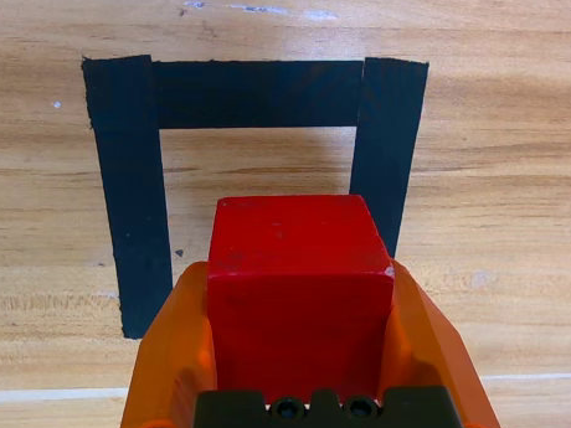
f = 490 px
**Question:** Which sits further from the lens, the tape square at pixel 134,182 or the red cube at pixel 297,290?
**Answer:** tape square

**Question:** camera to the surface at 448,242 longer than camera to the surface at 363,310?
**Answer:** Yes

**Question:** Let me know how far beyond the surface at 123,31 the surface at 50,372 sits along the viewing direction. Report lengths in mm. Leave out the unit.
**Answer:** 50

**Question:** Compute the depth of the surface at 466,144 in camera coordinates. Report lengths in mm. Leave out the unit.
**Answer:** 165

